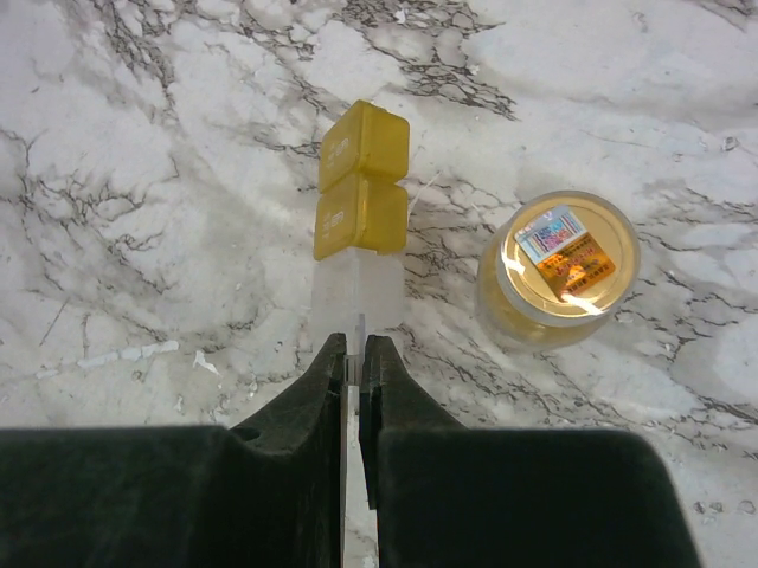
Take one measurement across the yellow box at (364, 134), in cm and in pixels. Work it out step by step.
Physical span ≈ 2.8 cm
Opposite edges: (364, 101), (364, 173)
Span in pixels = 173 - 101 = 72 px
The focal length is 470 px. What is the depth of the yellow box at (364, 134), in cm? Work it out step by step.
Distance from the camera = focal length · physical span / span in pixels = 470 · 2.8 / 72 = 18.3 cm
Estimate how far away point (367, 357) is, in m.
0.119
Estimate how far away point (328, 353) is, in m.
0.123
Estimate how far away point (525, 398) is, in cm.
21.9
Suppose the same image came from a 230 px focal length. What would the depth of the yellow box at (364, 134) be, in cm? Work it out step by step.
Distance from the camera = focal length · physical span / span in pixels = 230 · 2.8 / 72 = 8.9 cm
